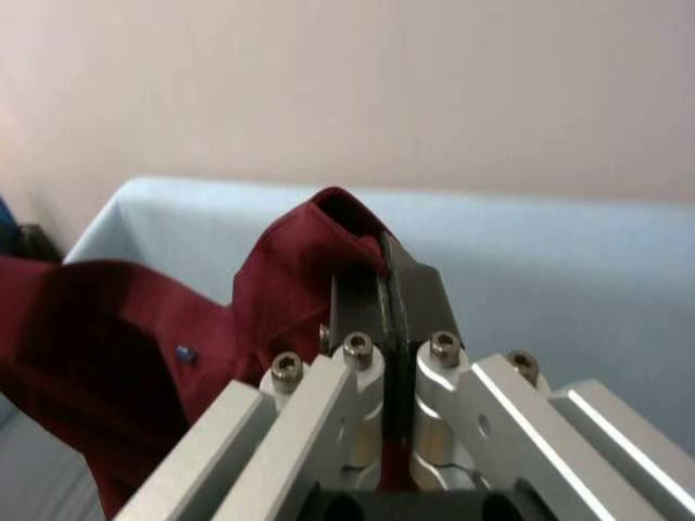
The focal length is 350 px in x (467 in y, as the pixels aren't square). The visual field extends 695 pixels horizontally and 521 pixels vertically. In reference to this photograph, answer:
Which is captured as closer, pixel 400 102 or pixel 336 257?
pixel 336 257

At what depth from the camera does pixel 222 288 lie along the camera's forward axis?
900 mm

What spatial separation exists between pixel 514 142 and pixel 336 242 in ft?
1.651

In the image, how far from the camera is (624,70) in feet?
1.405

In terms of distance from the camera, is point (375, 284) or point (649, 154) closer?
point (375, 284)

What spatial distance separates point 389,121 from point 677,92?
15.44 inches

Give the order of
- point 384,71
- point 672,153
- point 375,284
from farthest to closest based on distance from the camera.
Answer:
1. point 384,71
2. point 672,153
3. point 375,284

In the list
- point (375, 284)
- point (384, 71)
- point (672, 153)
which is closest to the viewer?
point (375, 284)

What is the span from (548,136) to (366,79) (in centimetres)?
31.2

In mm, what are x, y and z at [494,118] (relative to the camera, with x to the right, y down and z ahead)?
(231, -166, 540)

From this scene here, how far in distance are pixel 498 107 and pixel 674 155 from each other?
0.706 ft

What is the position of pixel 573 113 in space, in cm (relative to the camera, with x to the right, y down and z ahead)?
(31.3, -15.3, 47.6)

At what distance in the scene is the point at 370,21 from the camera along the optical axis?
1.948 ft

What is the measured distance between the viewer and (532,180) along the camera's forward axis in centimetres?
54.2

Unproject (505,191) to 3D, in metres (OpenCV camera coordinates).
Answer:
(0.262, -0.087, 0.571)

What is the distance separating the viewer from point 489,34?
0.499m

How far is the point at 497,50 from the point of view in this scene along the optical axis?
0.501 meters

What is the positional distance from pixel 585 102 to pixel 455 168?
0.650 feet

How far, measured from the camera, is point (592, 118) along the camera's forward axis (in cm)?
46.6

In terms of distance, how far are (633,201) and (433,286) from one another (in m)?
0.515

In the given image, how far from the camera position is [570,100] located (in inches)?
18.61

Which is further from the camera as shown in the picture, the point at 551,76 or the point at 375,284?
the point at 551,76

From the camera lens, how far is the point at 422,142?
62.5 centimetres
